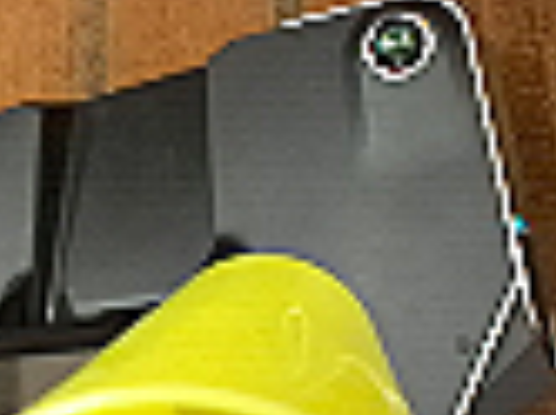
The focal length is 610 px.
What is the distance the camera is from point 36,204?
1.945 feet

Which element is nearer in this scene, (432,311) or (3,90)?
(432,311)

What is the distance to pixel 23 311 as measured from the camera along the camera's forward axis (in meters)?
0.58

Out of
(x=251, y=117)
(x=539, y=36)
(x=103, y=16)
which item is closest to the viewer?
(x=251, y=117)

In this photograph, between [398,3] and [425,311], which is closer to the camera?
[425,311]

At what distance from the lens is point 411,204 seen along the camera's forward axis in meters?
0.46

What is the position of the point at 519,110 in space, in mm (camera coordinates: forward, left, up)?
(699, -283, 114)

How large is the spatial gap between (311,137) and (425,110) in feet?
0.31

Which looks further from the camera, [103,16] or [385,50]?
[103,16]

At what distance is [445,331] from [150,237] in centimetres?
28.0

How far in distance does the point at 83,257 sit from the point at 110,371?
1.638 feet

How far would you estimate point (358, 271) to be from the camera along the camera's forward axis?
0.46 m

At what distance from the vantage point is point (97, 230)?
58.6cm

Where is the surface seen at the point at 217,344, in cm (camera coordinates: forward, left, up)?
(12.4, 1.2, -2.8)

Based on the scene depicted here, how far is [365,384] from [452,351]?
311mm

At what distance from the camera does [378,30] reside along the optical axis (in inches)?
19.38

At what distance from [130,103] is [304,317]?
1.633ft

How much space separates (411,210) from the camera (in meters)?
0.46

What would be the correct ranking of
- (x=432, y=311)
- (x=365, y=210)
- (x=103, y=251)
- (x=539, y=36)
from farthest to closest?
(x=539, y=36)
(x=103, y=251)
(x=365, y=210)
(x=432, y=311)

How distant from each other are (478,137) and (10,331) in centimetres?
42.6

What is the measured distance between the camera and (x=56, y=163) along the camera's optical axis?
2.006ft

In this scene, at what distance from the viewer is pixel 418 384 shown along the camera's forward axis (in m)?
0.42

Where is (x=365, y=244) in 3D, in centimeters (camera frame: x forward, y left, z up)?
(46.5, -6.7, -2.8)
